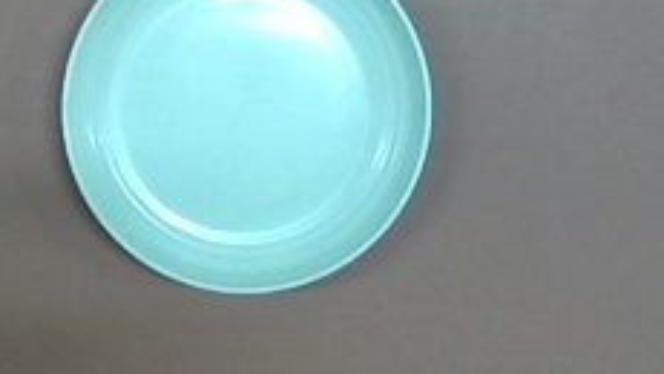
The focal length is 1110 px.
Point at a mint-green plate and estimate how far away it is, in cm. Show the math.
Position in the image: (248, 79)
Edges: (64, 109), (429, 109)
Apparent span = 429 - 64 = 365 px
Physical span ≈ 19.6 cm
Depth = focal length * physical span / apparent span = 1110 * 19.6 / 365 = 59.6 cm
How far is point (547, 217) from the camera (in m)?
0.622
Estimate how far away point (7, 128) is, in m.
0.621
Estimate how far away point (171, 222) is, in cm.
61.8
